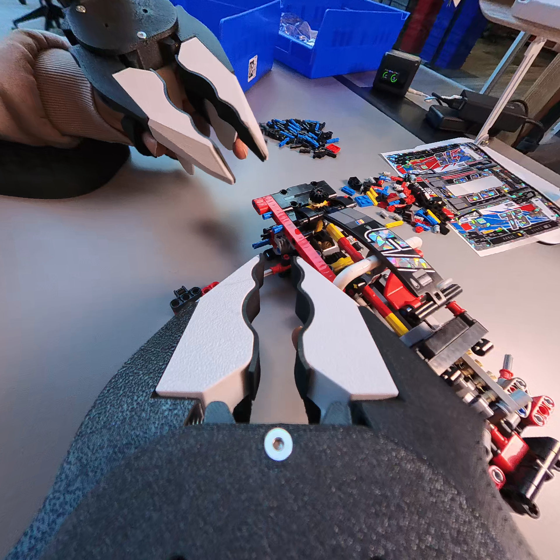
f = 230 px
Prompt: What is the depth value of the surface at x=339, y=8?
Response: 62.3 cm.

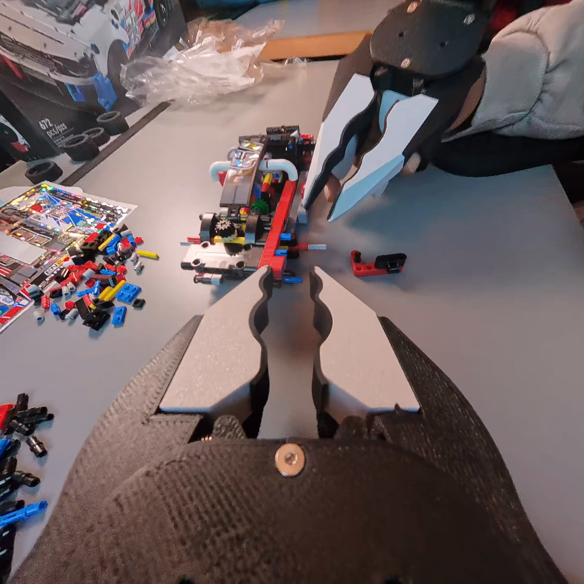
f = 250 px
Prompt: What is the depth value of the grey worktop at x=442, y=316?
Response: 17.6 cm.

